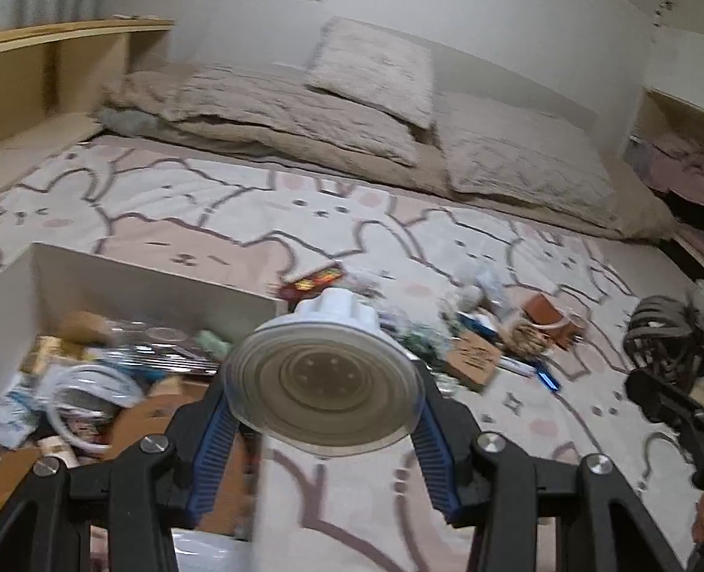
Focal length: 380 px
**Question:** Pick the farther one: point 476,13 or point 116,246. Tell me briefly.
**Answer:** Point 476,13 is further.

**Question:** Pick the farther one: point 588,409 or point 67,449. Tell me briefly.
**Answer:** Point 588,409 is further.

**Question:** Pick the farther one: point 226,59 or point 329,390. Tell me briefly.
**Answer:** Point 226,59 is further.

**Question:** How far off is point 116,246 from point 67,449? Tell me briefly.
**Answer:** The distance is about 0.364 m.

